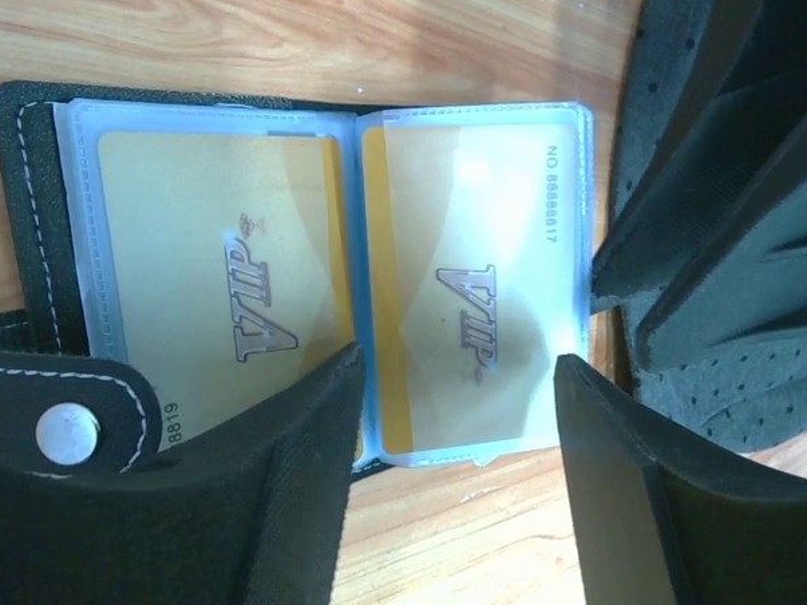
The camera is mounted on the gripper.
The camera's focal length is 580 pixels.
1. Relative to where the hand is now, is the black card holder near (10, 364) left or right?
Left, judging by the image.
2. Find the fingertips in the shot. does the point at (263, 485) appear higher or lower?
In the shot, the point at (263, 485) appears lower than the fingertips.
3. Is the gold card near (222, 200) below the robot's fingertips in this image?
No.
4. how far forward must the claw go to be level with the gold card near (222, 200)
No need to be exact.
Approx. 1 centimetre.
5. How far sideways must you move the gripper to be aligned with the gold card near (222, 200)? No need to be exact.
Should be 5 centimetres to the left.
